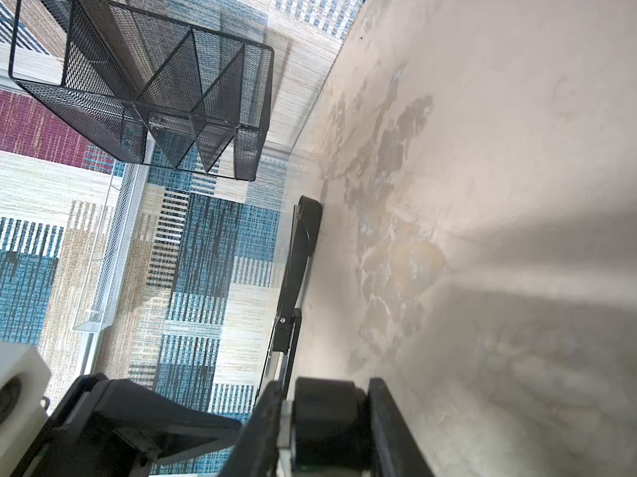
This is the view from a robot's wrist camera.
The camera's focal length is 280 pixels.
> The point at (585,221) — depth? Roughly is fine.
0.07 m.
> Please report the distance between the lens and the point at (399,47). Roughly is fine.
0.20 m.
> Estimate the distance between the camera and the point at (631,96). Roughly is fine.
0.07 m.
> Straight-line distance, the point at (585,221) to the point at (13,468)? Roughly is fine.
0.24 m.
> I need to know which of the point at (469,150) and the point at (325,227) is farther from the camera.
The point at (325,227).
